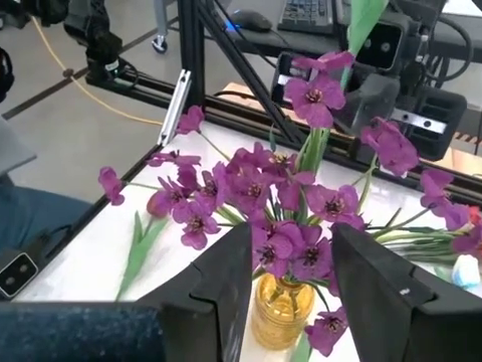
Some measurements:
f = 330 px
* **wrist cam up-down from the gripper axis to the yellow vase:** down 0.175 m
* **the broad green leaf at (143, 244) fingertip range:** 0.397 m
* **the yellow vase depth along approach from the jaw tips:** 0.175 m
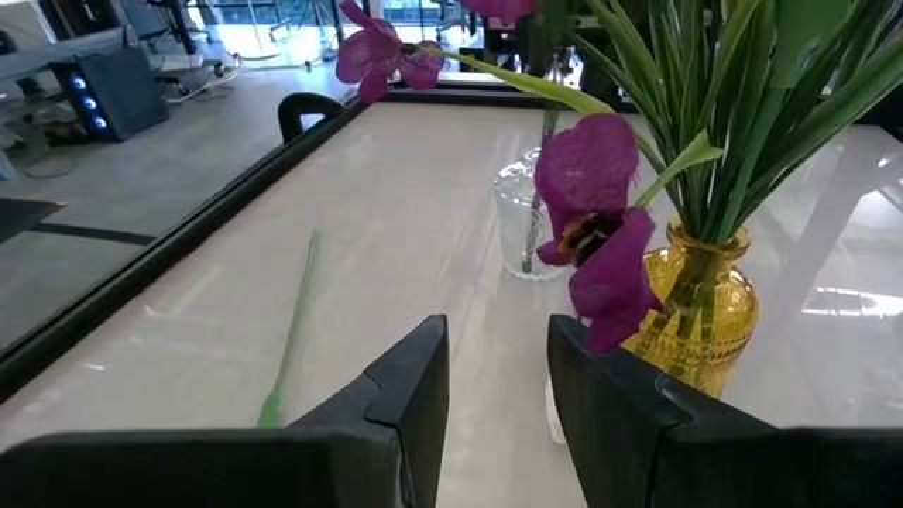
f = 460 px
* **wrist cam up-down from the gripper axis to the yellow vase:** down 0.059 m
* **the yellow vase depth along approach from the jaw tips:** 0.098 m
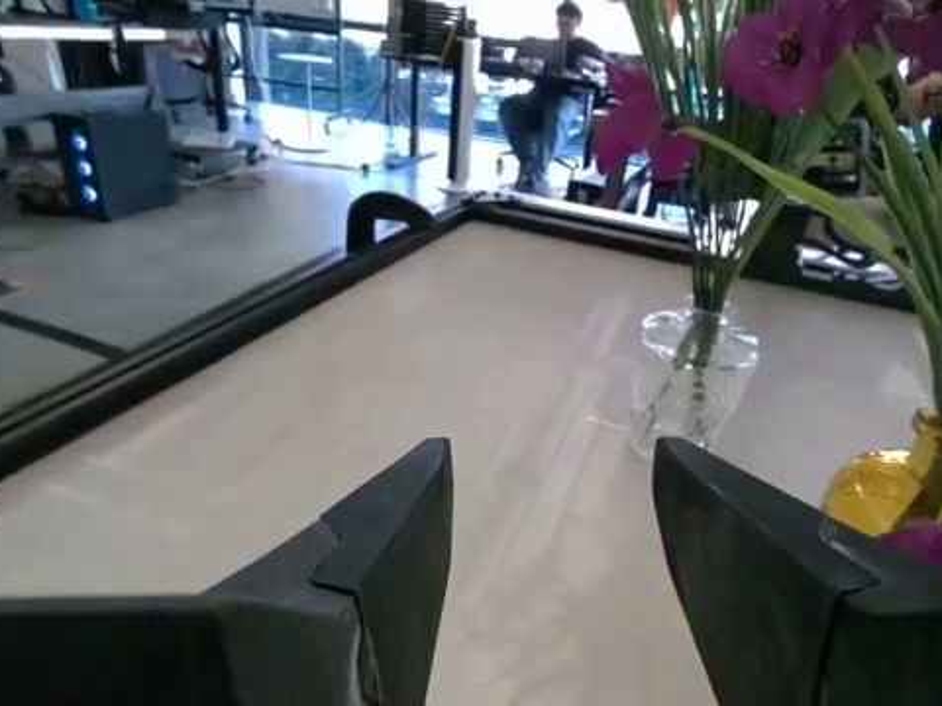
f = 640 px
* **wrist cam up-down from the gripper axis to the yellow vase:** down 0.057 m
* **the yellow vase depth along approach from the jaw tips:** 0.092 m
